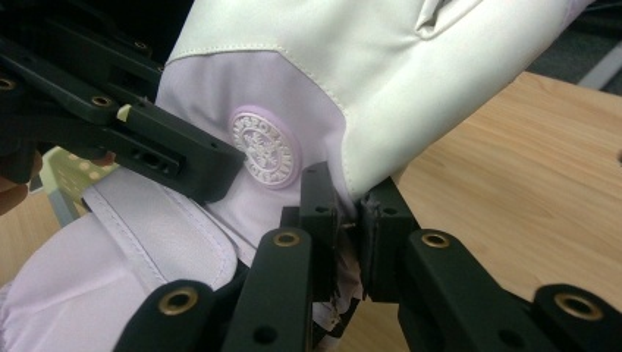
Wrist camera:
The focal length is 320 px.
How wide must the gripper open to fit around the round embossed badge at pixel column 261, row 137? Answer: 2.8 cm.
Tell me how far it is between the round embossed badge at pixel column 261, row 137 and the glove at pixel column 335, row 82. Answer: 2.9 cm.
